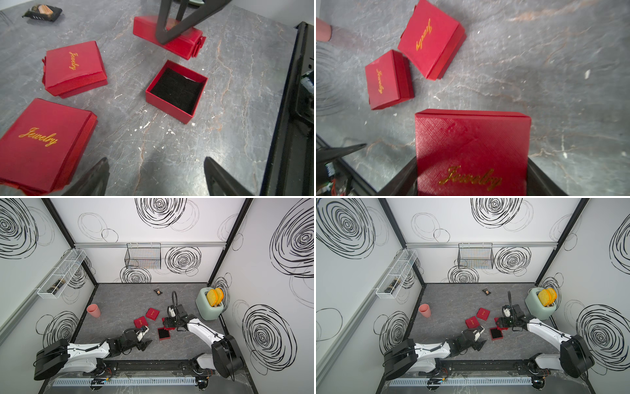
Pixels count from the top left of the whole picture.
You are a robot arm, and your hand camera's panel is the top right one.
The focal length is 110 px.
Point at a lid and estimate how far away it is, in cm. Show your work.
Position in the image: (472, 140)
Edge pixels: (416, 152), (528, 152)
Size in the image = 528 − 416 = 112 px
True size ≈ 7.8 cm
Distance = focal length × true size / size in the image = 110 × 7.8 / 112 = 7.7 cm
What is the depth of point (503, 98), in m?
0.154
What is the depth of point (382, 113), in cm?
25.6
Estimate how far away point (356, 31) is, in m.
0.299
